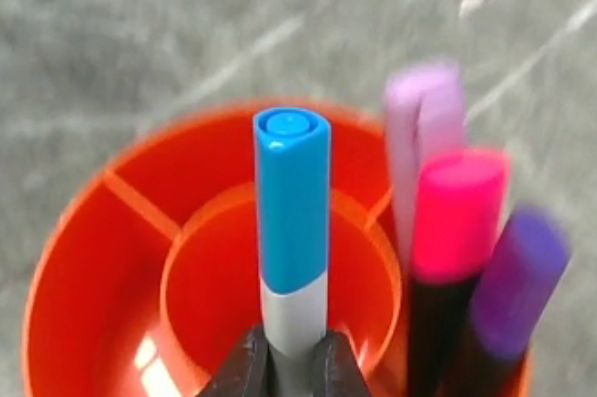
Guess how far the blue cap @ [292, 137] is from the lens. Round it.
~11 centimeters

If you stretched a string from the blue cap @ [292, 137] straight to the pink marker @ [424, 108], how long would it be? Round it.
~10 centimeters

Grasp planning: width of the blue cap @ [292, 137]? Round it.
~1 centimeter

